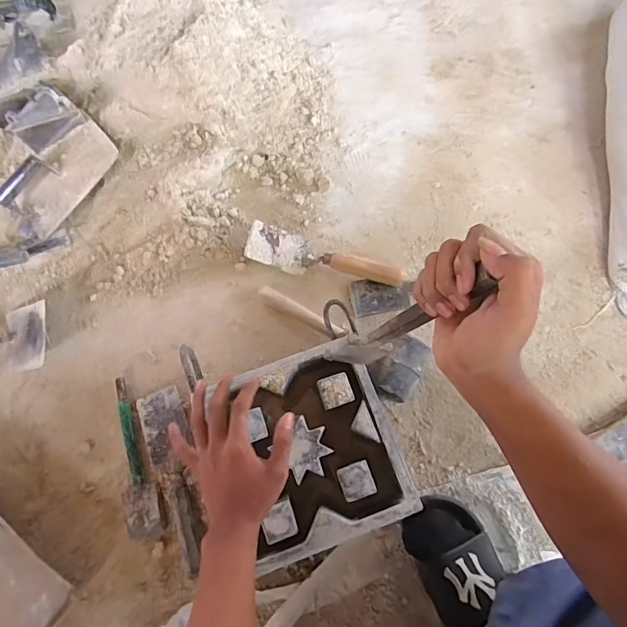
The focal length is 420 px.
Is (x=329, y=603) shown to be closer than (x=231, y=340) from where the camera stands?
Yes

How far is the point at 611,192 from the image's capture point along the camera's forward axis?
75.6cm

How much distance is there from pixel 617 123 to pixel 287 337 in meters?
0.722

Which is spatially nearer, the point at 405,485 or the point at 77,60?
the point at 405,485

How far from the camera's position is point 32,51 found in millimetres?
860

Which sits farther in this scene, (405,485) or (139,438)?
(139,438)

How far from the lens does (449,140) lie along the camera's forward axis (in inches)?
32.28

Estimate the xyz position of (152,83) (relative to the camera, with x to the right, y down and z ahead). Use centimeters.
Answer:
(-27.0, -38.6, 71.0)

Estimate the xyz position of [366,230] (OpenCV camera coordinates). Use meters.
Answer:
(0.096, -0.150, 0.765)

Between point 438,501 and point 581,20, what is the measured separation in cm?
101.1

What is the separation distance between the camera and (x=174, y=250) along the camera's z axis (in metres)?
0.745

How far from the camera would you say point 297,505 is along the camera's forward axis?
597 mm

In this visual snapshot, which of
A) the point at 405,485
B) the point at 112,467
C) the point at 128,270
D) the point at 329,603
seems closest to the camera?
the point at 405,485

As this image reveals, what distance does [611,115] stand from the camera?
803 mm

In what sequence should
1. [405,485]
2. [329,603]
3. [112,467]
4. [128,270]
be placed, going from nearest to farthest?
[405,485], [329,603], [112,467], [128,270]

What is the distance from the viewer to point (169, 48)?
28.12 inches

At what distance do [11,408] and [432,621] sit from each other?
0.721m

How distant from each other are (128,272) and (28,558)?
0.442 metres

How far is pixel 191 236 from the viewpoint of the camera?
2.442 ft

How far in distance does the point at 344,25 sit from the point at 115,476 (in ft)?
3.368

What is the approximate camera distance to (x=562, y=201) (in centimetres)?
76.4

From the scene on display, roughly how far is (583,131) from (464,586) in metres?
0.805

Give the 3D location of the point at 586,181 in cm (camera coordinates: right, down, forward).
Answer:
(50.0, -24.2, 77.3)
